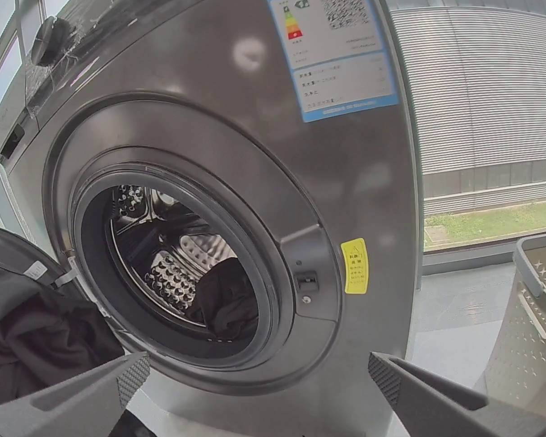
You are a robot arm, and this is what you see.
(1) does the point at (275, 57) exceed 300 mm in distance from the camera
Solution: No
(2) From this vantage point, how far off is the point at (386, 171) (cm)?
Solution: Roughly 15.7 cm.
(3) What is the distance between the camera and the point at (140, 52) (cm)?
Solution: Looks like 15.6 cm.
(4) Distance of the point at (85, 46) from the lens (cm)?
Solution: The camera is 15.3 cm from the point at (85, 46).
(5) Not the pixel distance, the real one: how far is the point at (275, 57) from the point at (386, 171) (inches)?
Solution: Just about 4.3 in.
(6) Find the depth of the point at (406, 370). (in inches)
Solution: 3.0 in or so.
